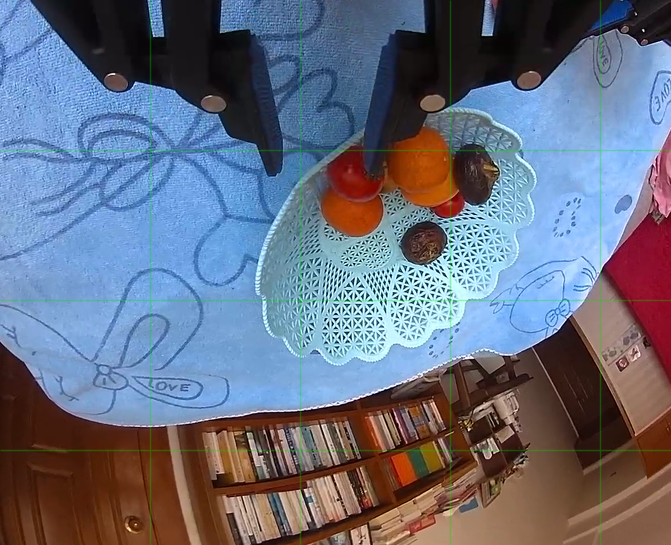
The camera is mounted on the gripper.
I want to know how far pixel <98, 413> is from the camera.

About 318 millimeters

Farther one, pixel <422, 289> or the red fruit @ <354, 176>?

Pixel <422, 289>

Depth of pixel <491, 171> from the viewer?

About 183 millimeters

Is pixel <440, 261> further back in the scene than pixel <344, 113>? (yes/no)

Yes

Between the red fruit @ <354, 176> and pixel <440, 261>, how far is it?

About 173 millimeters

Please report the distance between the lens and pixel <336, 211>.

About 193 millimeters

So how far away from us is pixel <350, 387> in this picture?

About 454 millimeters

